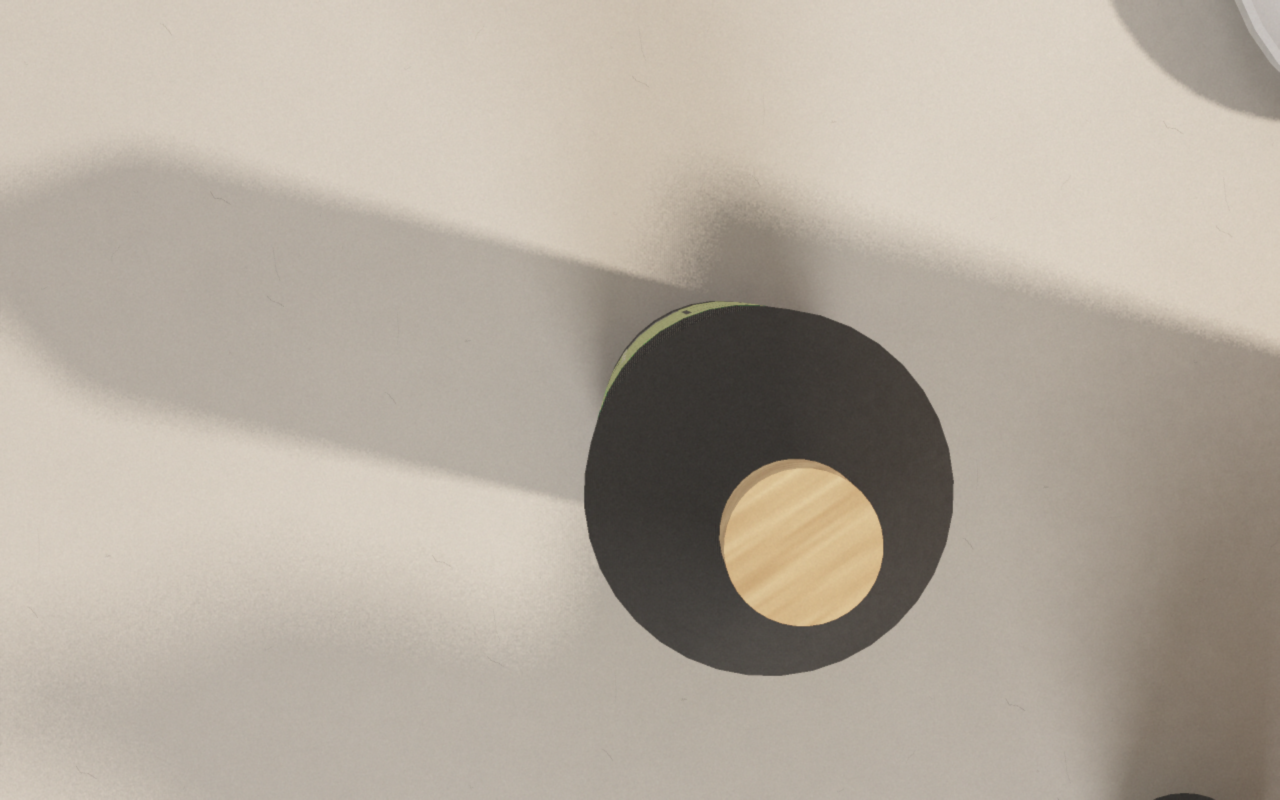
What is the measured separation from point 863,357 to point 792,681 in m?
0.278

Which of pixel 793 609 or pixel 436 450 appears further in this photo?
pixel 436 450

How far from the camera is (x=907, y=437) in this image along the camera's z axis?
0.357 meters

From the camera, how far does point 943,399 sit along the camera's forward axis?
61.0 centimetres

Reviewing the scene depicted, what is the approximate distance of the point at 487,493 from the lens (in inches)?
24.08

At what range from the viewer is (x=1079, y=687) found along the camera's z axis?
0.618 metres

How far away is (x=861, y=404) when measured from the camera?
1.145 feet

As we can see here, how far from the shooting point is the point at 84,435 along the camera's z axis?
0.610 meters

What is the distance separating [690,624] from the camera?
1.180 ft

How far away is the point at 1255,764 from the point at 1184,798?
0.032 metres

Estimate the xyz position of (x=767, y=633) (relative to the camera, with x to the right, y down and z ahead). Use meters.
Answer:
(0.028, 0.051, 0.347)

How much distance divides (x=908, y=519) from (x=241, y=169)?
349mm

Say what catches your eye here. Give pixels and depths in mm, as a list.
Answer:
- bottle (765,487): 299 mm

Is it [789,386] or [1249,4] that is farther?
[1249,4]

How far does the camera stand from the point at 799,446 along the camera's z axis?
0.325 m

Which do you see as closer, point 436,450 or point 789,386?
point 789,386

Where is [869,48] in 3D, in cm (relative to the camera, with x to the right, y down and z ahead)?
(8.7, -13.3, 60.0)

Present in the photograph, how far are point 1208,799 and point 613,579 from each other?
34.9 centimetres
